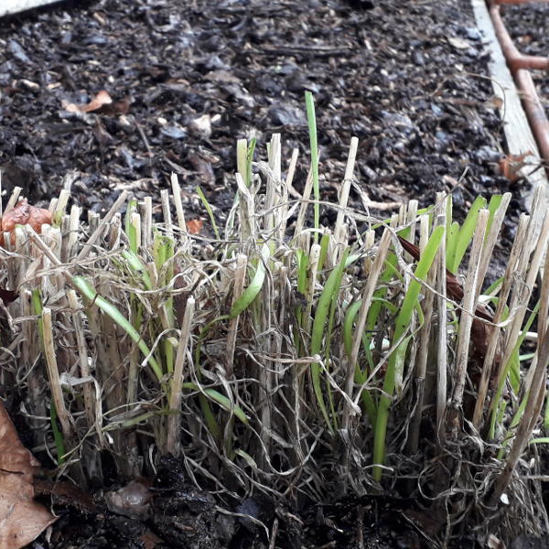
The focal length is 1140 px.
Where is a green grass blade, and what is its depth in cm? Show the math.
Pixel: (401, 349)
Edges: (375, 479), (435, 228)
Apparent span = √((435 - 375)² + (479 - 228)²) = 258 px
Actual span ≈ 11.6 cm
Distance = focal length · actual span / apparent span = 1140 · 11.6 / 258 = 51.3 cm
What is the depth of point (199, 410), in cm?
54.0
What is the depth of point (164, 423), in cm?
53.2
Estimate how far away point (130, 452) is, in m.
0.542
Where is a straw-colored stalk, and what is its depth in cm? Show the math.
Pixel: (441, 324)
Edges: (441, 192), (441, 439)
Apparent span = 439 - 192 = 247 px
Actual span ≈ 11.1 cm
Distance = focal length · actual span / apparent span = 1140 · 11.1 / 247 = 51.2 cm
